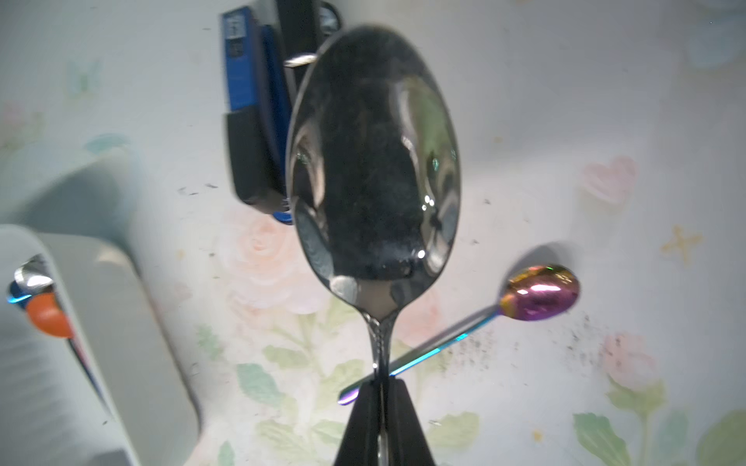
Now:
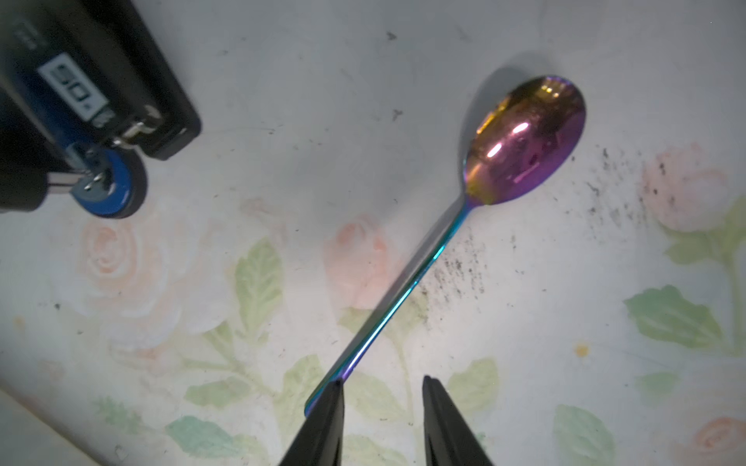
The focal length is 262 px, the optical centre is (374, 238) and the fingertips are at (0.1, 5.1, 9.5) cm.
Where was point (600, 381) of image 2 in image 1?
[542, 462]
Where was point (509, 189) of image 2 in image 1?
[524, 315]
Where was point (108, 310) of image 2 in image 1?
[243, 272]
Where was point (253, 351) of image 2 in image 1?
[323, 340]
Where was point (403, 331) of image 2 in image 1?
[426, 371]
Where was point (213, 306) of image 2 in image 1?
[312, 300]
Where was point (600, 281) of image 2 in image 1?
[562, 394]
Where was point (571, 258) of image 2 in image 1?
[548, 371]
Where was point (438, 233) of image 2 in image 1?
[473, 320]
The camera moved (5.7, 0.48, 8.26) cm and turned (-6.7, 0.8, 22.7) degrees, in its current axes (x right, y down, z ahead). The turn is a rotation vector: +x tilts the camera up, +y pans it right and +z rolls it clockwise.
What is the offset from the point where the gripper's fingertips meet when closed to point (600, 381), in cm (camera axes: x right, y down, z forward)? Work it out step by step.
Same point in image 1: (542, 462)
Lens distortion: small, but non-square pixels can throw off triangulation
Estimated depth ≈ 14.7 cm
Right of the camera ≈ 12.7 cm
Down from the camera ≈ 7.5 cm
Offset = (right, down, depth) - fingertips = (12.7, 7.5, 14.7) - (0.1, 5.1, 9.5) = (12.6, 2.4, 5.2) cm
If I closed now, would that point be between the fingertips? no
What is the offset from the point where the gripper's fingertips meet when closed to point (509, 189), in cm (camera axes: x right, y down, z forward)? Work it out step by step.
Same point in image 1: (524, 315)
Lens distortion: small, but non-square pixels can throw off triangulation
Estimated depth ≈ 12.0 cm
Right of the camera = (x - centre x) × depth / focal length = (509 - 374) × 12.0 / 262 = 6.2 cm
Down from the camera = (y - centre y) × depth / focal length = (189 - 238) × 12.0 / 262 = -2.2 cm
Offset = (right, down, depth) - fingertips = (6.2, -2.2, 12.0) - (0.1, 5.1, 9.5) = (6.1, -7.3, 2.5) cm
If I closed now, would that point be between the fingertips? no
